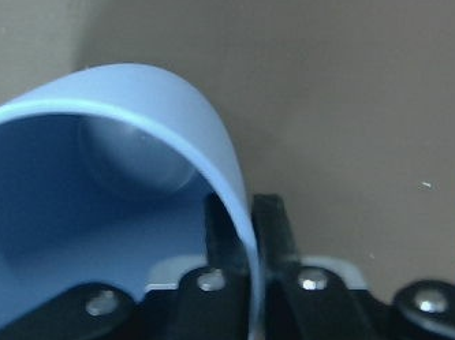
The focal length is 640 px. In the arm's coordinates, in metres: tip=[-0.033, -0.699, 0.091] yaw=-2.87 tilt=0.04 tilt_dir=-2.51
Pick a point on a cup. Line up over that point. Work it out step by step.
Cup: at (77, 183)
Where the gripper would land: (245, 234)
Offset right in the image ≈ -0.054 m
Offset up in the image ≈ -0.010 m (as if seen from straight overhead; perspective puts the point's pixel above the landing spot)
Image right, in the arm's axes = (cos(yaw), sin(yaw)) = (cos(-2.87), sin(-2.87)) = (-0.963, -0.268)
Image up, in the arm's axes = (-sin(yaw), cos(yaw)) = (0.268, -0.963)
Move = offset right × image right + offset up × image up = -0.054 × (-0.963, -0.268) + (-0.010) × (0.268, -0.963) = (0.049, 0.024) m
New position = tip + move = (-0.033, -0.699) + (0.049, 0.024) = (0.016, -0.675) m
Distance to move = √(0.049² + 0.024²) = 0.055 m
Already lined up (within 0.02 m)? 0.055 ≥ 0.02, so no
